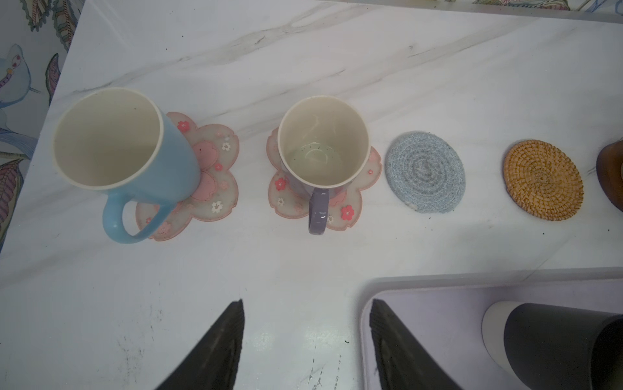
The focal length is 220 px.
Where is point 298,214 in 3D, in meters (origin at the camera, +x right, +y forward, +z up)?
(-0.013, 0.271, -0.028)

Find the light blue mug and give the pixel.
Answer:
(135, 151)

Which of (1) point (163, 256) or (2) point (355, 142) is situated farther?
(1) point (163, 256)

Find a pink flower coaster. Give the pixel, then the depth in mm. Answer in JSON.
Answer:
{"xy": [215, 189], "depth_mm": 272}

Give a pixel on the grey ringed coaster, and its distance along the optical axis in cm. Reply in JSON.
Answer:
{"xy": [424, 172], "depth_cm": 29.0}

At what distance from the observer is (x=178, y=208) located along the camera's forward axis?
0.26 m

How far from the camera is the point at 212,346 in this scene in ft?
0.22

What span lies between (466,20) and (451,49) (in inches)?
2.74

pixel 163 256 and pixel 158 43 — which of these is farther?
pixel 158 43

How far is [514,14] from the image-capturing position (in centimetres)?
39.3

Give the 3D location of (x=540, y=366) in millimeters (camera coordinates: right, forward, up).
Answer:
(190, 179, -136)

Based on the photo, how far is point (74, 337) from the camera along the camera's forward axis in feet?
0.75

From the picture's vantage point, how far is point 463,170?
29.4 centimetres

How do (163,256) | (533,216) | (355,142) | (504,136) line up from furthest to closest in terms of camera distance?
(504,136) > (533,216) > (163,256) > (355,142)

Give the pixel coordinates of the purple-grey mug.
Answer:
(323,141)

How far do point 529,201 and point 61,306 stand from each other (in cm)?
56.9

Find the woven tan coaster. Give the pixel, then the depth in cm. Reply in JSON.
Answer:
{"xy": [542, 180], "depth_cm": 29.7}

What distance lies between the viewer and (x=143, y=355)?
0.23 m

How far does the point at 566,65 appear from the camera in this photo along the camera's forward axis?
0.36 metres

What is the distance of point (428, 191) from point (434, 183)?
0.01 metres

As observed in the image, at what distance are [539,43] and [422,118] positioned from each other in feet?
0.86

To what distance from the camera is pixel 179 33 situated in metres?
0.33

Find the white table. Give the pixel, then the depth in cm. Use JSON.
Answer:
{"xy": [168, 287], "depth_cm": 24.4}
